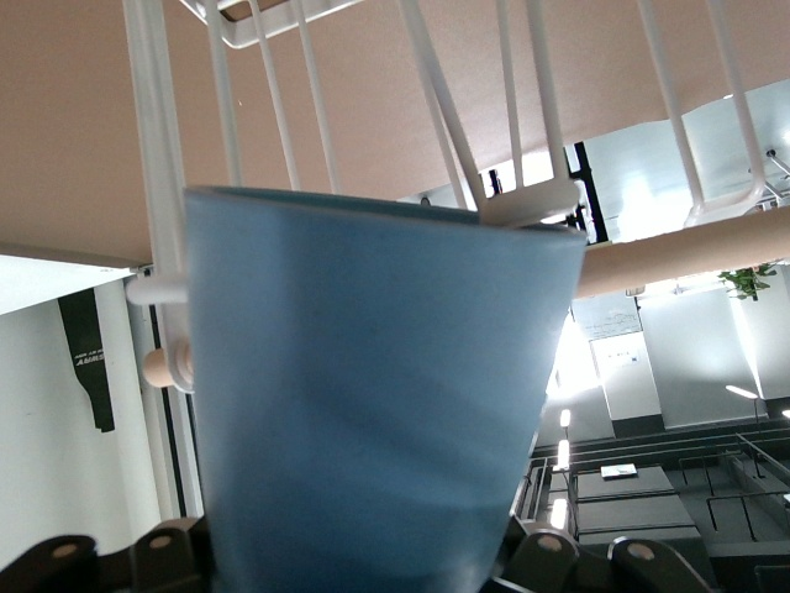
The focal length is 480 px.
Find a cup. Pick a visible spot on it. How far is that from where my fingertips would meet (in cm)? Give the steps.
Where the fingertips would meet: pixel (368, 482), depth ≈ 16.4 cm
Cup: pixel (370, 397), depth ≈ 7.8 cm
Ahead = object depth − fingertip depth = 7.8 − 16.4 = -8.6 cm
Right of the fingertips ≈ 0.6 cm
Down from the fingertips ≈ -4.7 cm
Distance = √(ahead² + right² + down²) = √((-8.6)² + 0.6² + (-4.7)²) = 9.8 cm
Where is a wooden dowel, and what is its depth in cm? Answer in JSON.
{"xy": [693, 253], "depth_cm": 12.4}
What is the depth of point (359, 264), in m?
0.070
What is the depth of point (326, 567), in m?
0.090
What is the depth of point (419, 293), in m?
0.072
